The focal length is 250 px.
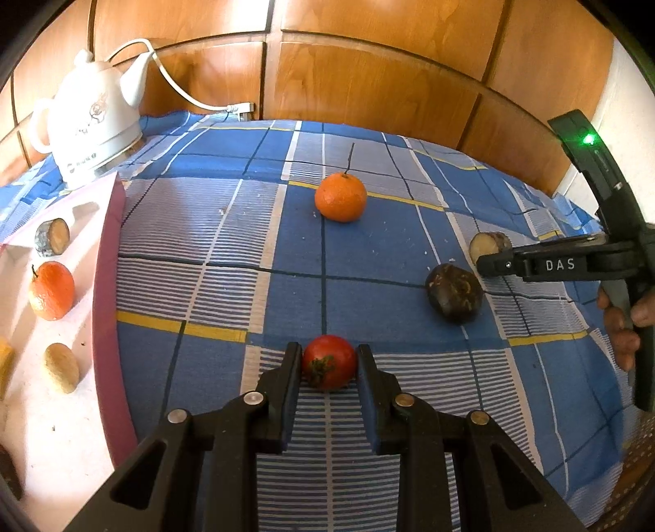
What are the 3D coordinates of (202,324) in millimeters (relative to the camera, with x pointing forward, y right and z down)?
(125, -67, 21)

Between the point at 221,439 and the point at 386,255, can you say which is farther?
the point at 386,255

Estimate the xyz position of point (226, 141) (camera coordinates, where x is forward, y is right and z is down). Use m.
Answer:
(0.269, -0.128, -0.186)

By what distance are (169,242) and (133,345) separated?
0.263 ft

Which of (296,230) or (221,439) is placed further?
(296,230)

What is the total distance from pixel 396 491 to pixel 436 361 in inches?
3.11

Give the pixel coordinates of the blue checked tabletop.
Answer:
[229,229]

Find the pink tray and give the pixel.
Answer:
(107, 287)

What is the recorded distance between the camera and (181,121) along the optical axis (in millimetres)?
325

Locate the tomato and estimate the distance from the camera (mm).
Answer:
(330, 361), 107 mm

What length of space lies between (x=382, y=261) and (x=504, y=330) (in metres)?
0.113

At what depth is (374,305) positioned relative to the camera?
15.4 centimetres

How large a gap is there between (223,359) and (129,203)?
0.187 m

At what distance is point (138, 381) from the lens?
0.315 feet

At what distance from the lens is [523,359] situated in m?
0.142

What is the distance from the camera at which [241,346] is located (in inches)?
4.82

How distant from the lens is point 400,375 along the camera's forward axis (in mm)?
127

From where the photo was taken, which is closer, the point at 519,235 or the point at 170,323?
the point at 170,323

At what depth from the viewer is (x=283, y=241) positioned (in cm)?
17.6

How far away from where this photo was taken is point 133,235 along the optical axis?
0.153 metres
